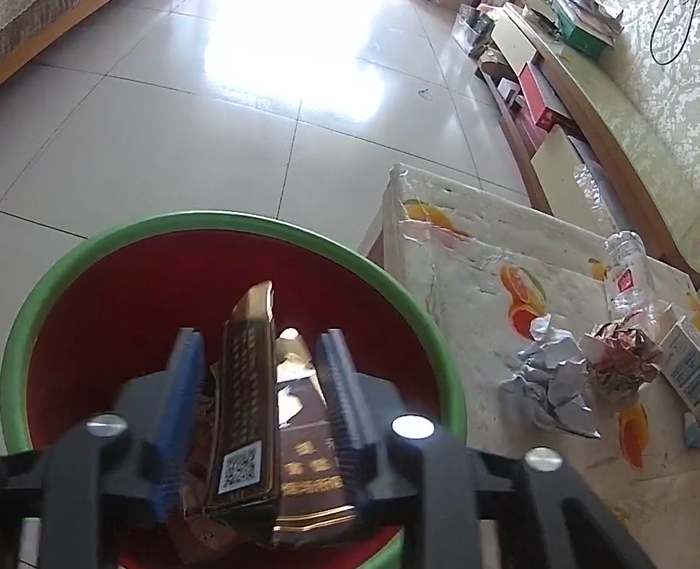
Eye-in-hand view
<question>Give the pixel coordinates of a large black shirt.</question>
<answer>no large black shirt visible</answer>
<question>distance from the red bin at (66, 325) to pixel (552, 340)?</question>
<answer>313 millimetres</answer>
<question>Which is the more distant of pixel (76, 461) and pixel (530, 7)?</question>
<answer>pixel (530, 7)</answer>
